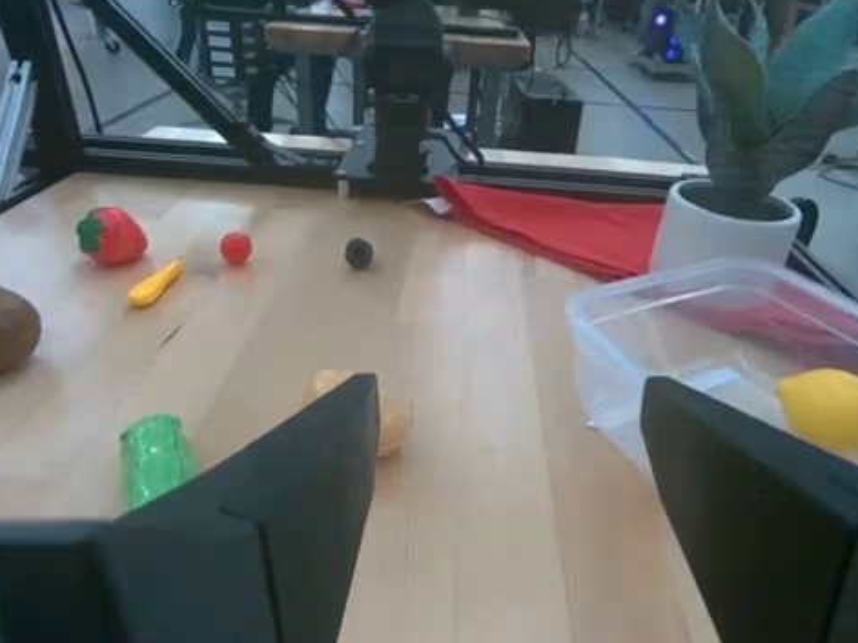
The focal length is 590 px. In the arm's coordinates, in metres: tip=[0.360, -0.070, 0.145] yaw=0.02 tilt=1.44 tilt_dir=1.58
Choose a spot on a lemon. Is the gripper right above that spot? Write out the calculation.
Lemon: pixel (838, 412)
Going straight down, the gripper lands: below the picture
Error right in the picture ≈ 0.208 m
Error up in the picture ≈ 0.163 m
Picture right, in the arm's axes = (cos(yaw), sin(yaw)) = (cos(0.02), sin(0.02)) = (1.000, 0.020)
Picture up, in the arm's axes = (-sin(yaw), cos(yaw)) = (-0.020, 1.000)
Move = error right · picture right + error up · picture up = 0.208 · (1.000, 0.020) + 0.163 · (-0.020, 1.000) = (0.205, 0.167) m
New position = tip + move = (0.360, -0.070) + (0.205, 0.167) = (0.565, 0.097) m
Length of the move = √(0.205² + 0.167²) = 0.264 m
Lined up (within 0.02 m)? 0.264 ≥ 0.02, so no
